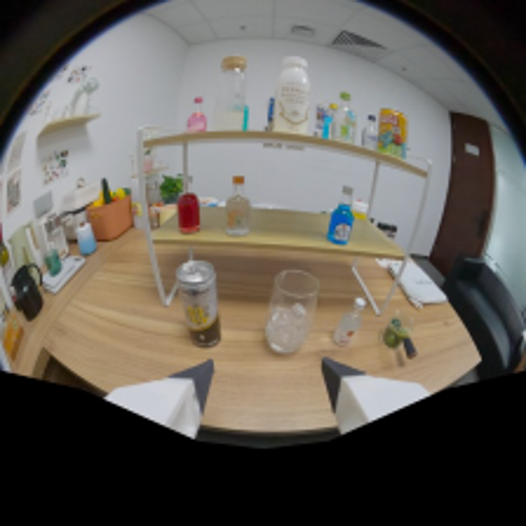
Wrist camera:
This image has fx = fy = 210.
[request] Suppose the image is mirrored so that its top and bottom trade places. Is the yellow can at (390,123) then on the left or right side?
[reply] Right.
[request] Suppose the image is rotated so its right edge becomes the top edge. Would the silver soda can at (196,280) be below or above the tall white bottle at (292,92)?
[reply] Below.
[request] If this photo were flipped top to bottom, which half would the yellow can at (390,123) appear in, left or right?
[reply] Right.
[request] To swap the places of the tall white bottle at (292,92) and the red bottle at (186,203), which way in the image must the red bottle at (186,203) move, left or right?
[reply] Right.
